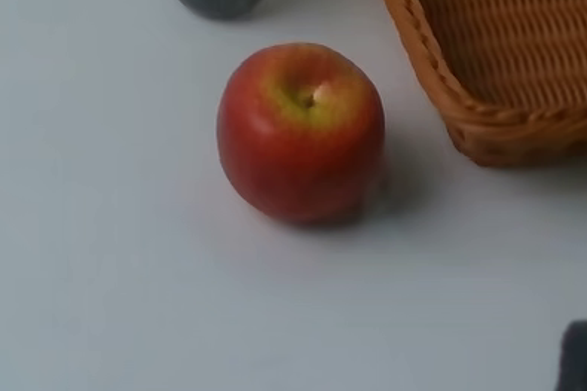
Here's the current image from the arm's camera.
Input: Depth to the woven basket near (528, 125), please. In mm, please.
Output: 391
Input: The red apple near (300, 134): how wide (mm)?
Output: 74
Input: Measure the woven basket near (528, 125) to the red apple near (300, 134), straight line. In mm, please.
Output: 99
